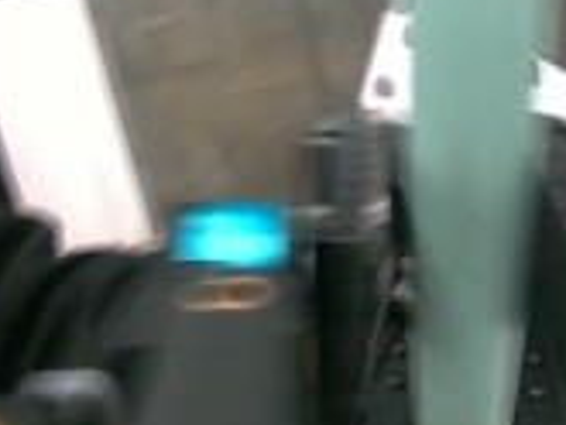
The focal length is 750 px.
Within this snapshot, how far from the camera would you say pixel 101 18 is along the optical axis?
2550 millimetres

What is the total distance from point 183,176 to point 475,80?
103.89 inches

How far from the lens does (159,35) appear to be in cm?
251.3

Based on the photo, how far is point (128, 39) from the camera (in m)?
2.55

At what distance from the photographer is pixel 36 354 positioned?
1.252 ft

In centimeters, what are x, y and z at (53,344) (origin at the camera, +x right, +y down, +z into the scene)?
(-10.8, 6.2, 37.8)

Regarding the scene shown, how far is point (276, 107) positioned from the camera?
8.279ft

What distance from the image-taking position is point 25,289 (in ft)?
1.28

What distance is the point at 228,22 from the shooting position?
8.016 ft

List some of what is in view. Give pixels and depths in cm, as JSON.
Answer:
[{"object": "teal handle", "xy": [468, 80], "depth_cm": 9.0}]

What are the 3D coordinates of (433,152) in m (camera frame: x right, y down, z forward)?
(0.019, -0.008, 0.093)

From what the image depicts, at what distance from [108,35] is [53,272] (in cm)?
229.9

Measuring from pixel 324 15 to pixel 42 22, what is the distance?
897 mm

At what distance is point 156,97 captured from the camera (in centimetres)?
260.1
